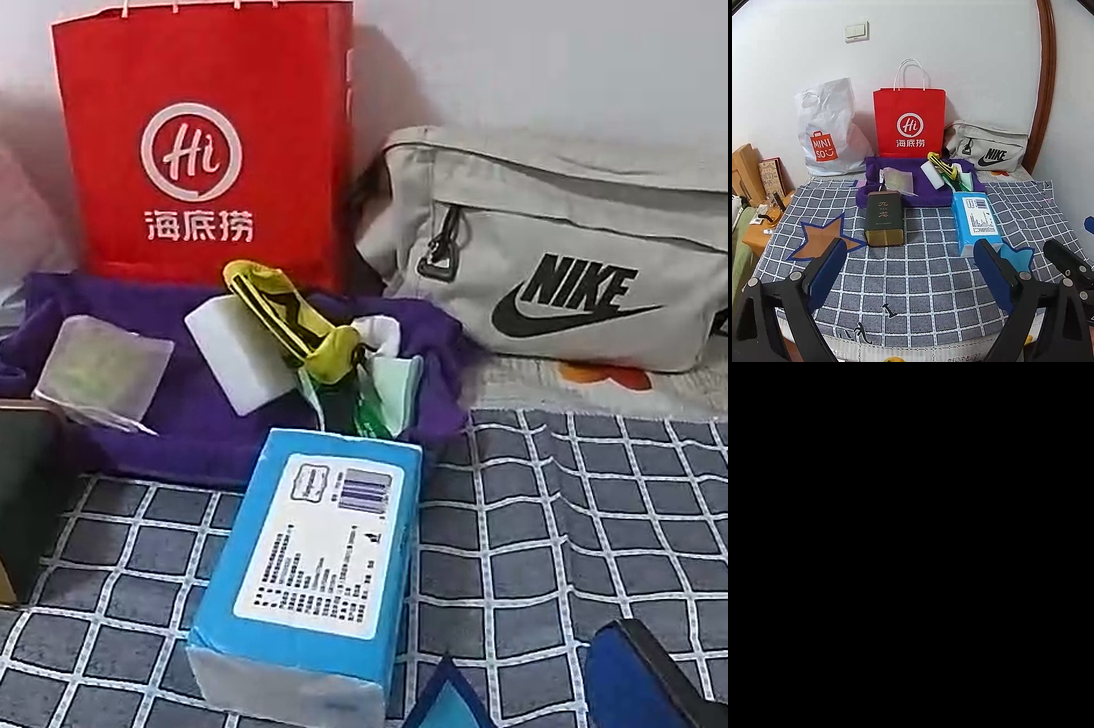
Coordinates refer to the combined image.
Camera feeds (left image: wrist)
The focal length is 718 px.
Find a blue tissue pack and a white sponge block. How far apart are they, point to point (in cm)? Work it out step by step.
Blue tissue pack: at (312, 572), depth ≈ 32.8 cm
White sponge block: at (242, 351), depth ≈ 48.2 cm
Gap across the image ≈ 12.3 cm
Depth gap = 48.2 − 32.8 = 15.4 cm
Distance = √(gap across the image² + depth gap²) = √(12.3² + 15.4²) = 19.7 cm
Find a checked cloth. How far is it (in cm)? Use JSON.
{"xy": [620, 555], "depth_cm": 39.4}
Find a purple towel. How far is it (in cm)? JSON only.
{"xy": [178, 415], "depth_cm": 51.6}
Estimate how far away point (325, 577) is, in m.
0.325
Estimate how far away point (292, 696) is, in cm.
30.5
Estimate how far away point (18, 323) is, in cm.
62.6
